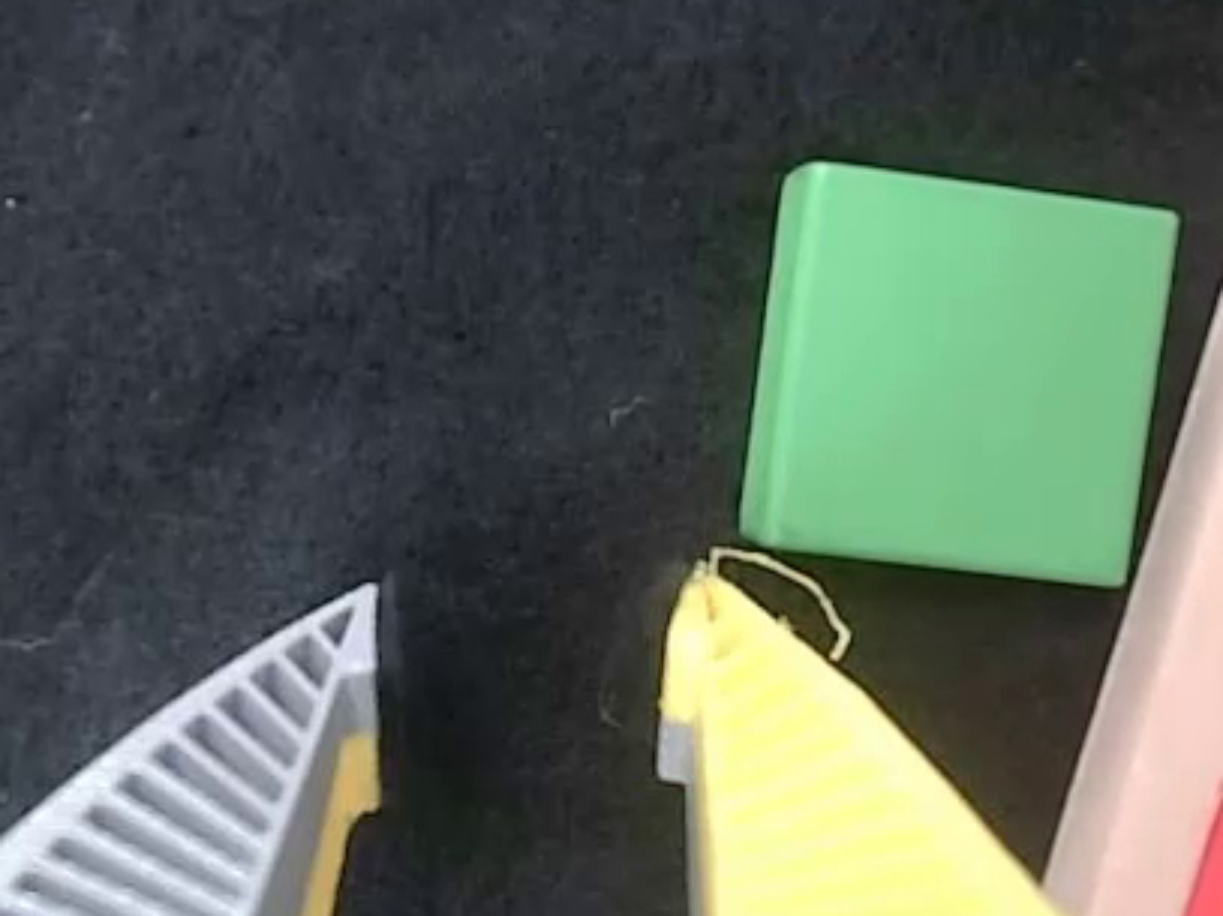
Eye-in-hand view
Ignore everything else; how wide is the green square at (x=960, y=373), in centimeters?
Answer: Approximately 3.5 cm
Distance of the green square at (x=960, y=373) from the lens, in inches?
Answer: Approximately 4.8 in
